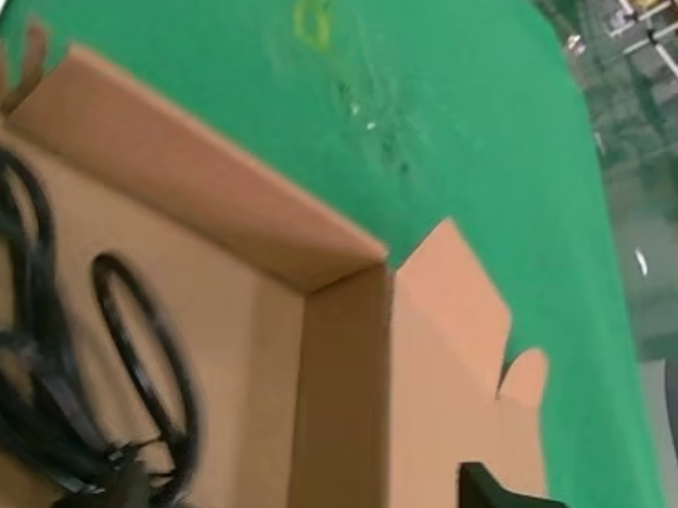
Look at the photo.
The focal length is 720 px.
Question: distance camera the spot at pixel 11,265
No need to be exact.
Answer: 10 inches

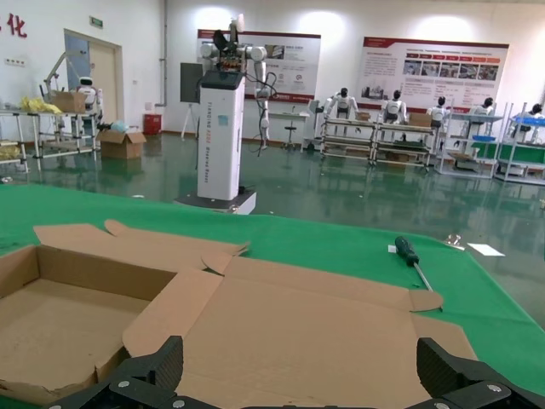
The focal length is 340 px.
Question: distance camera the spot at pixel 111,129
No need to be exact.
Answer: 205 inches

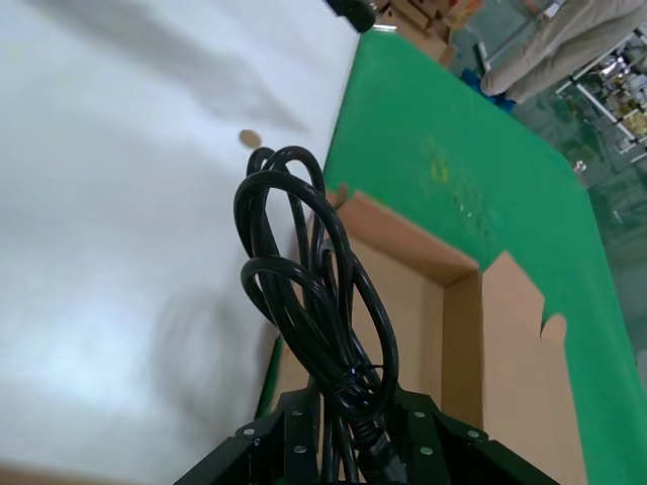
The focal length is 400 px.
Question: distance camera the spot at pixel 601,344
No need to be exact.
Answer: 24 inches

